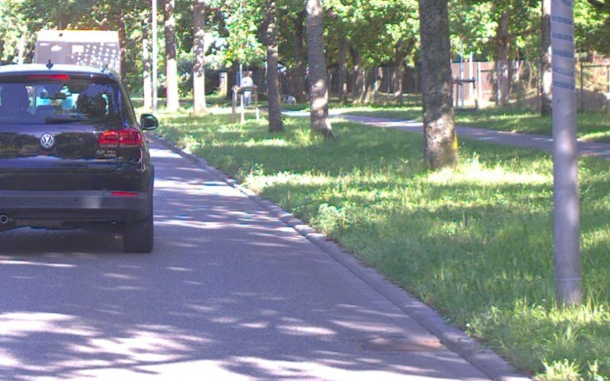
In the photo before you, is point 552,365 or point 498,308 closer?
point 552,365

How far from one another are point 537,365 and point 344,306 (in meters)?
3.78

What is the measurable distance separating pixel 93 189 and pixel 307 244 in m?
3.13

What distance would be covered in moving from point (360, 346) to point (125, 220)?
5.91 metres

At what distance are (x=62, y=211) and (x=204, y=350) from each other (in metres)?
5.90

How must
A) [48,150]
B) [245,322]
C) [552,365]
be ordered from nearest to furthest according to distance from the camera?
[552,365] < [245,322] < [48,150]

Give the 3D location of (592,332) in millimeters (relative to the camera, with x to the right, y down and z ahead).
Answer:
(1522, 750, 12390)

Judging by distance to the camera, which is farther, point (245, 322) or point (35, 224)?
point (35, 224)

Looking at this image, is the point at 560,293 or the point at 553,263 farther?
the point at 553,263

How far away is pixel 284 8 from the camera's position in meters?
56.2

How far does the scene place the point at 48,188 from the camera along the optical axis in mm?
18935

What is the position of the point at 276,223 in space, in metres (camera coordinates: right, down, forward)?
(-0.32, 0.35, 24.90)

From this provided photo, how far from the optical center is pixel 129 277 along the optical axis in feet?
58.7

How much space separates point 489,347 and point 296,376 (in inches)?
57.3

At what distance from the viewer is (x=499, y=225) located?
2124cm

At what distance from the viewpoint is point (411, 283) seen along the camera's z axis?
664 inches

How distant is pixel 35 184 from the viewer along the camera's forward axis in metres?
18.7

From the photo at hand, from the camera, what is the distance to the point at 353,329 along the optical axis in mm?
14417

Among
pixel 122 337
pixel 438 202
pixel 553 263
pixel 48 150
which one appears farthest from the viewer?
pixel 438 202

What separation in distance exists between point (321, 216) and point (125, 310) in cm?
985

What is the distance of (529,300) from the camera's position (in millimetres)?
14367

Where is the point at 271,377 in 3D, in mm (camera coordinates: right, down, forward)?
(-176, 964, 11962)

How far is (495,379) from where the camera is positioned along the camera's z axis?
12106 millimetres
